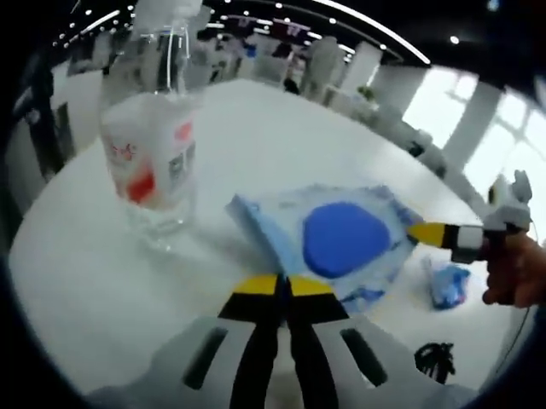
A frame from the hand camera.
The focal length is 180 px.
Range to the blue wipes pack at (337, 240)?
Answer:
15.8 cm, roughly.
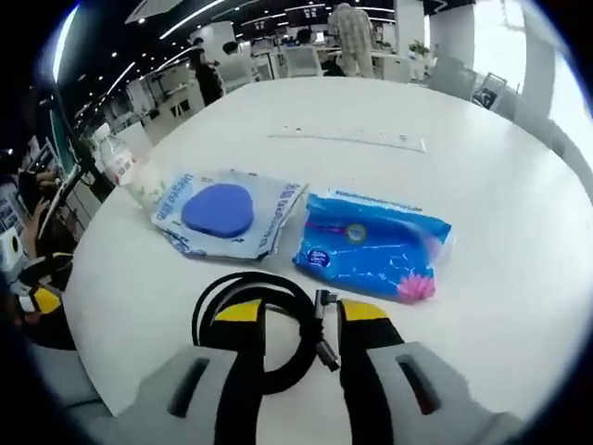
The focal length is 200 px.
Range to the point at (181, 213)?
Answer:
23.7 cm, roughly.
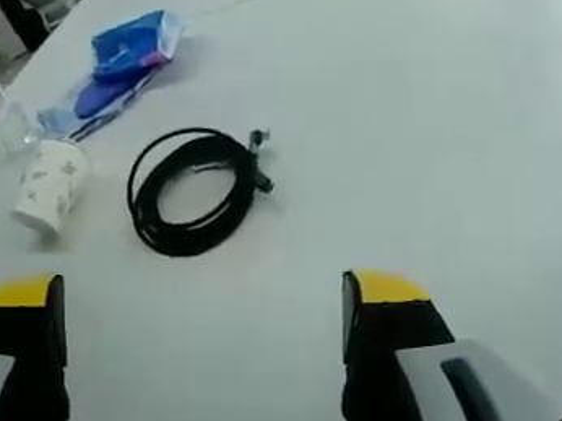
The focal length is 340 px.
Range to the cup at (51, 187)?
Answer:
25.9 cm, roughly.
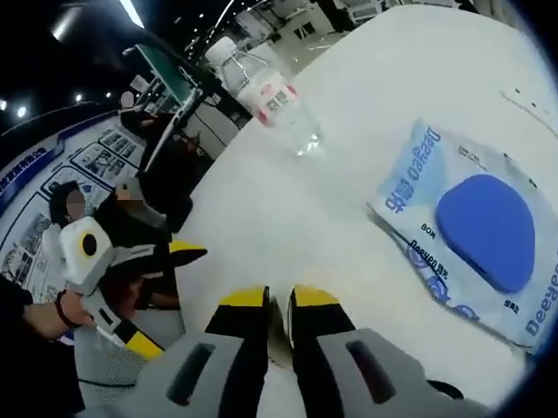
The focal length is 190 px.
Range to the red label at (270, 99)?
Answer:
17.4 cm, roughly.
